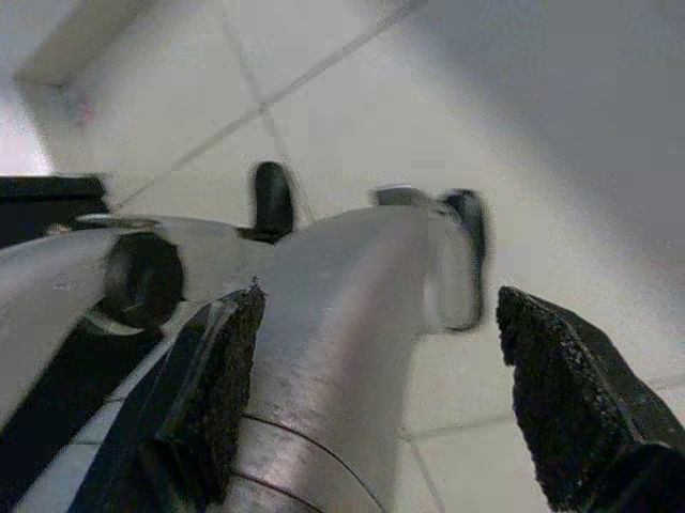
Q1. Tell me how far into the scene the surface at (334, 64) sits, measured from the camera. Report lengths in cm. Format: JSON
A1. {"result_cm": 59.5}

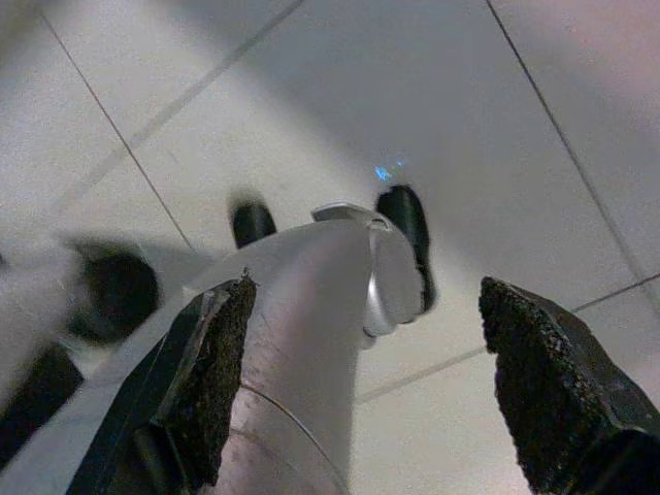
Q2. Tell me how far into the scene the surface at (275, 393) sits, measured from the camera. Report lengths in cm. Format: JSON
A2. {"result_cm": 11.8}

